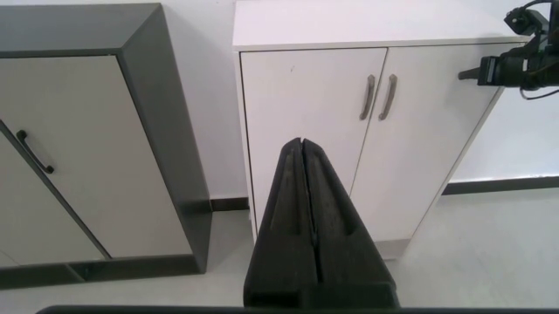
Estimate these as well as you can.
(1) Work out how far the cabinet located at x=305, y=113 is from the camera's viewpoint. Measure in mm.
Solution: 561
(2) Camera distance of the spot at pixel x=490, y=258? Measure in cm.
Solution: 104.0
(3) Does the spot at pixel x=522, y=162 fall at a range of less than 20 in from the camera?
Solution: No
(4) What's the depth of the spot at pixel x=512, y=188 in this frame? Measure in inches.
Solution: 48.8
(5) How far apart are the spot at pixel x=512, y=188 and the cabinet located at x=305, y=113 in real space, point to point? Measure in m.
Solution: 1.191
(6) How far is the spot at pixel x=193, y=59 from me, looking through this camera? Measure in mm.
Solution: 763
